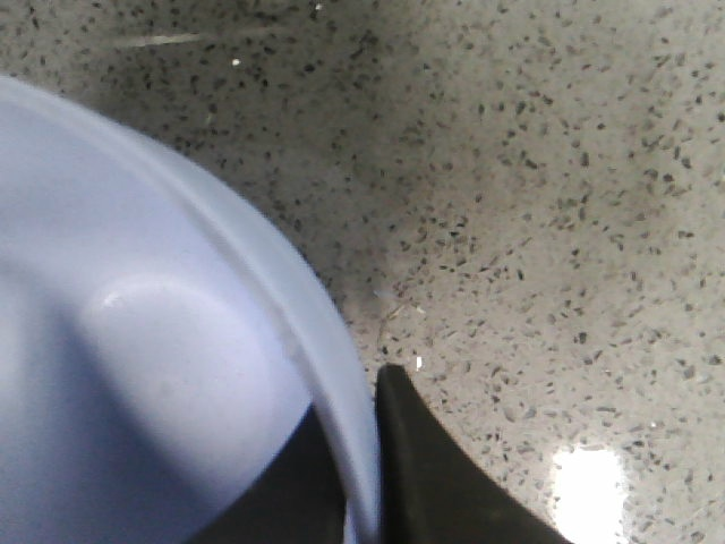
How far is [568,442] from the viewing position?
0.149 metres

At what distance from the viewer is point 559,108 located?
14.1 centimetres

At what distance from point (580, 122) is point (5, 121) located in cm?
12.4

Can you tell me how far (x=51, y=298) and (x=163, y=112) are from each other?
0.057 meters

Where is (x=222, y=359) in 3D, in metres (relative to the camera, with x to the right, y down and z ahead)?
(-0.037, 0.026, 0.142)

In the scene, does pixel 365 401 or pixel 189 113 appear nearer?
pixel 365 401

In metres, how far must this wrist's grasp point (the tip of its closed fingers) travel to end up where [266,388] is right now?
0.034

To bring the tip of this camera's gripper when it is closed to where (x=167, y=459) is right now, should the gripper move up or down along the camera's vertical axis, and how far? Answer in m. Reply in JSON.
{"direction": "down", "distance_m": 0.020}

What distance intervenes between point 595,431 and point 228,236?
0.365 feet

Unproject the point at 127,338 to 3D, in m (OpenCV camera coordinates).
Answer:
(-0.062, 0.020, 0.145)

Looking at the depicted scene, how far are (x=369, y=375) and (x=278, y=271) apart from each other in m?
0.067

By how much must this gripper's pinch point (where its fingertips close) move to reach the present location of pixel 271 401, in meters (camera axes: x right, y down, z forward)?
(-0.025, 0.004, 0.022)

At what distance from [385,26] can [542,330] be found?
0.089 meters

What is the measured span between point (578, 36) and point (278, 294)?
10.2 cm

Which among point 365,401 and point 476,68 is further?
point 476,68

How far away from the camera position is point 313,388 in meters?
0.090

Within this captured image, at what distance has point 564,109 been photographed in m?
0.141

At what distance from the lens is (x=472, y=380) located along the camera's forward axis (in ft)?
0.495

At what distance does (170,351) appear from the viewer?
145 mm

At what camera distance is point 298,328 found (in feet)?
0.289

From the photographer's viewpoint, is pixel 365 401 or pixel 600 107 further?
pixel 600 107

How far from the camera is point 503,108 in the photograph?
143mm

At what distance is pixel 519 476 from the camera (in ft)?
0.499

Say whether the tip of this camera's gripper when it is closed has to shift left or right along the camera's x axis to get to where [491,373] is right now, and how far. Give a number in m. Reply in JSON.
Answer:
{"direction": "right", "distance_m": 0.033}

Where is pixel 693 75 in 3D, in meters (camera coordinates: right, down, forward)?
(0.079, -0.045, 0.136)
